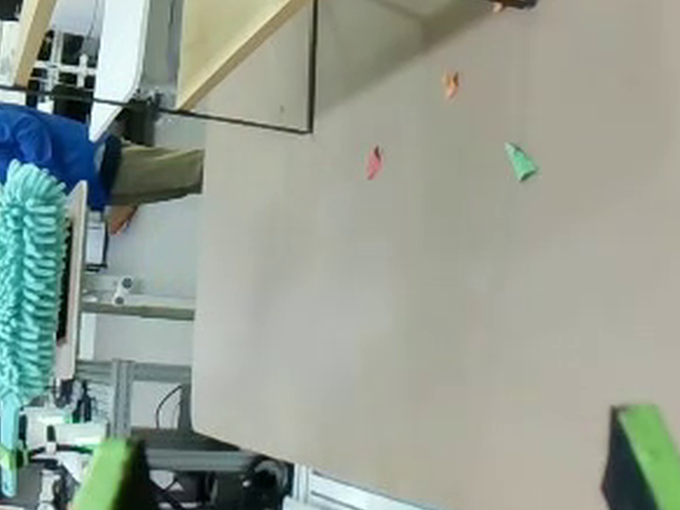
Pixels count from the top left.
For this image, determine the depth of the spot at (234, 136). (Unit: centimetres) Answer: I'd say 117.2cm.
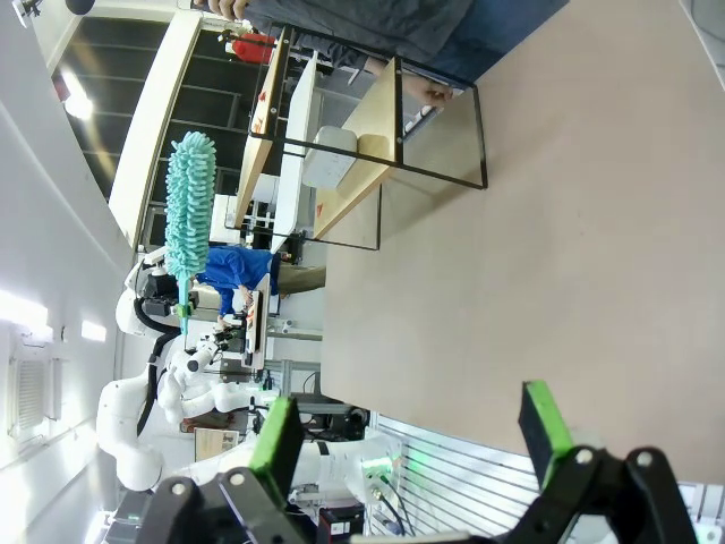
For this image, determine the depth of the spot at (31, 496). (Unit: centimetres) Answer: I'd say 201.9cm.
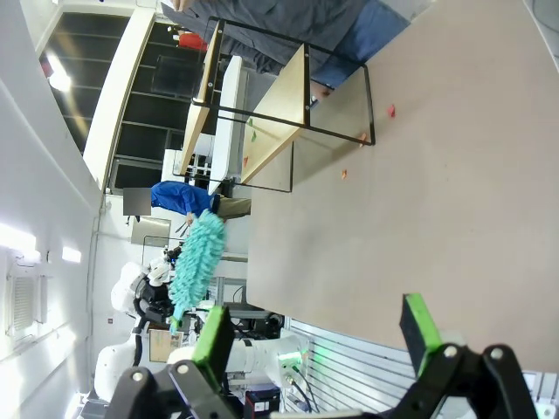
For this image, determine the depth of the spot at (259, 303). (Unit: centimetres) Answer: I'd say 106.7cm.
